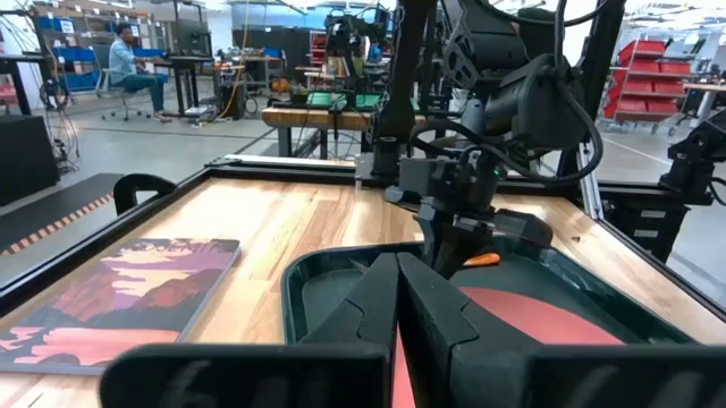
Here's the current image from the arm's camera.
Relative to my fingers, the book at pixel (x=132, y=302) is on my left.
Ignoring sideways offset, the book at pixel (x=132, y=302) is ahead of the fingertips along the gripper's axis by 21.8 cm.
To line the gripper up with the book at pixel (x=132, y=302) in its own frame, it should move 24.9 cm to the left and 16.2 cm down.
